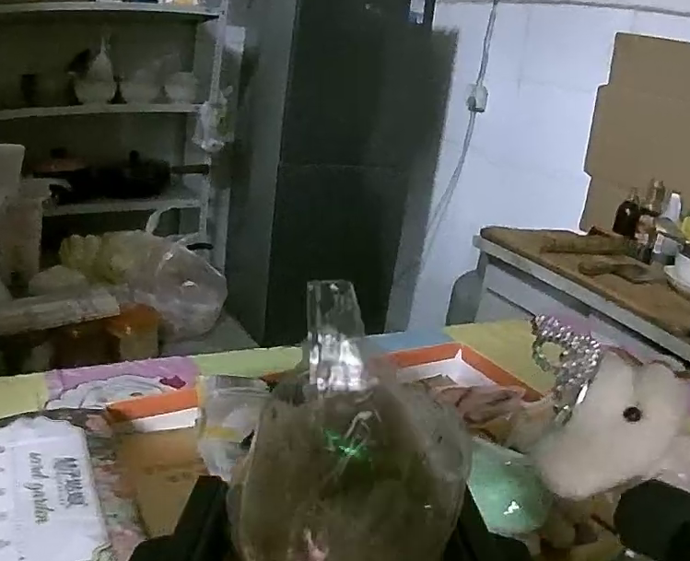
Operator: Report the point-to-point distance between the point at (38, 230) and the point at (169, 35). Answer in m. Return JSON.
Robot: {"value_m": 1.07}
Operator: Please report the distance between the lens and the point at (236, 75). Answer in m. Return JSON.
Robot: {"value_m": 2.17}
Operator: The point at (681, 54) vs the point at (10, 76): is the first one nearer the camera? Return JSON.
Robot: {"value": true}
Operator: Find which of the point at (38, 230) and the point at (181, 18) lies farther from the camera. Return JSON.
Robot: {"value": "point at (181, 18)"}
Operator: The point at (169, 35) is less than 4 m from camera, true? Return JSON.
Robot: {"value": true}
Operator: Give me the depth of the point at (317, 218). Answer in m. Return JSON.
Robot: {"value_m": 2.08}
